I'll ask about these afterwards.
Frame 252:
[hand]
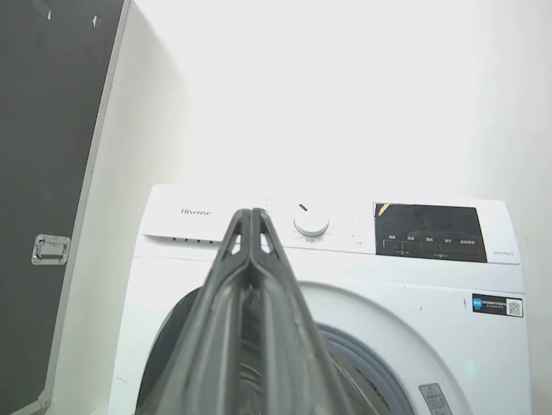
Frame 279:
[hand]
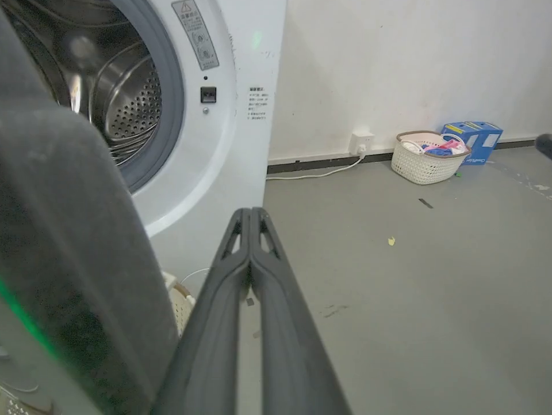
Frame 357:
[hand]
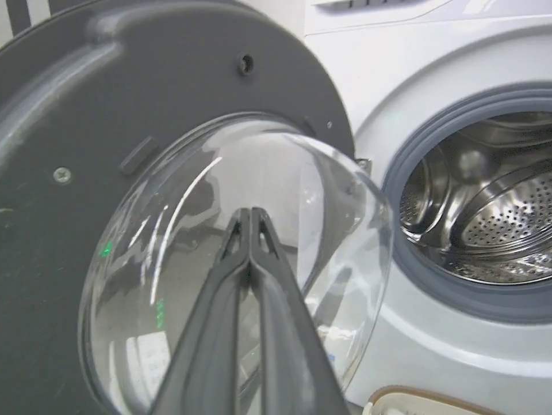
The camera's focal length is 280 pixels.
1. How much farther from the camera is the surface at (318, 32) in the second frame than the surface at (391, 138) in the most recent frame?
47.3 centimeters.
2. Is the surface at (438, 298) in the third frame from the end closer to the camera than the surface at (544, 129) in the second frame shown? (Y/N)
Y.
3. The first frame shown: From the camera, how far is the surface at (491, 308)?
38.8 centimeters.
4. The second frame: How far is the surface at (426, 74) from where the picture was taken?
117.1 centimeters.
